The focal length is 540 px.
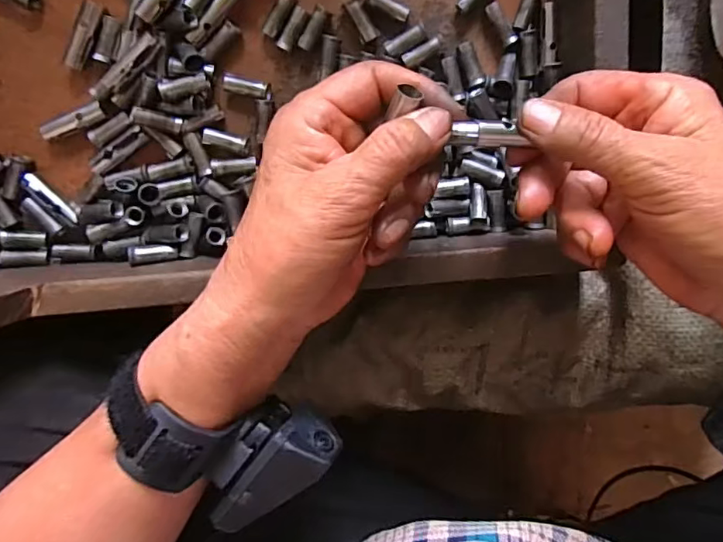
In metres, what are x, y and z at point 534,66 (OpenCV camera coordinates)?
(0.098, -0.117, 0.290)

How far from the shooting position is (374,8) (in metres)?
0.286

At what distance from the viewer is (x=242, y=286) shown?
0.216m

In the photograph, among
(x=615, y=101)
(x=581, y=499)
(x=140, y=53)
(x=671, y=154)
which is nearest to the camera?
(x=671, y=154)

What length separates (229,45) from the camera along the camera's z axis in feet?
0.983

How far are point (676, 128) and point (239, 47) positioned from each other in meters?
0.229

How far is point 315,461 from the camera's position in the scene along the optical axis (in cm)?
24.9

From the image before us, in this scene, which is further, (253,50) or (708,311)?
(253,50)

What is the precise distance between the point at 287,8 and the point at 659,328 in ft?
0.894

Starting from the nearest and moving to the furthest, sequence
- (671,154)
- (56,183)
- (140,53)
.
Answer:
1. (671,154)
2. (140,53)
3. (56,183)

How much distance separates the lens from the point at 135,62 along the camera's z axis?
292mm

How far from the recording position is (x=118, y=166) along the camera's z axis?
0.319m

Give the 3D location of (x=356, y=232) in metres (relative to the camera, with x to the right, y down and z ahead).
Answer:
(-0.001, -0.016, 0.208)

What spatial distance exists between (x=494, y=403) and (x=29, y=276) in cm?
29.9

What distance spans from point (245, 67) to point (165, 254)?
11.5 cm

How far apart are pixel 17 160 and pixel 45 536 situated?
199mm

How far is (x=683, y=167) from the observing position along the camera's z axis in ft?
0.601

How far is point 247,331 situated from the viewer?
0.724 ft

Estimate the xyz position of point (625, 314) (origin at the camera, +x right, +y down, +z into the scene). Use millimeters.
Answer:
(154, 24, 305)

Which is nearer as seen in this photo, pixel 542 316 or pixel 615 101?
pixel 615 101

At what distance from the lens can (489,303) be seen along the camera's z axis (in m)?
0.331

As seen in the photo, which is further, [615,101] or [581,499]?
[581,499]

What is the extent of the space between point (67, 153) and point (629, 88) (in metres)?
0.307
